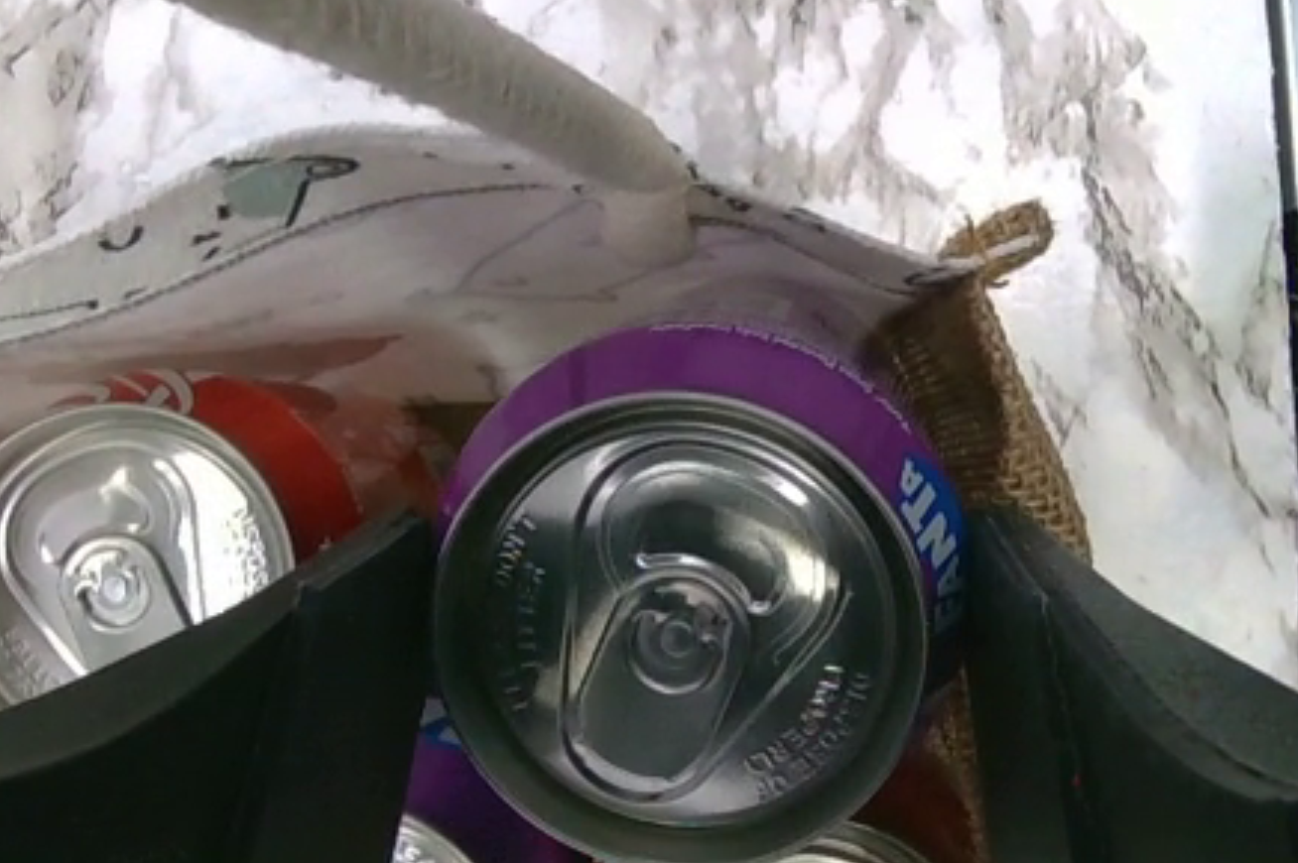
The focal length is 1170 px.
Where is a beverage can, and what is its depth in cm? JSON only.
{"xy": [108, 525], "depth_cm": 16.9}
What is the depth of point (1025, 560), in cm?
12.0
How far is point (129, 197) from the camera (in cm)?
28.7
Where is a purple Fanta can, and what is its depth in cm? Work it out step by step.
Location: (698, 581)
Edges: (462, 727), (930, 454)
Size in the image = √((930 − 462)² + (727 − 454)²) = 542 px
Real size ≈ 6.0 cm
Distance = focal length × real size / size in the image = 1170 × 6.0 / 542 = 13.0 cm
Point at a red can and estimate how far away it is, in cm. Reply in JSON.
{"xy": [340, 462], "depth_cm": 18.5}
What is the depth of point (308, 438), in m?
0.183
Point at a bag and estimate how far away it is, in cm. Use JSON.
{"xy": [308, 254], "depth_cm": 16.3}
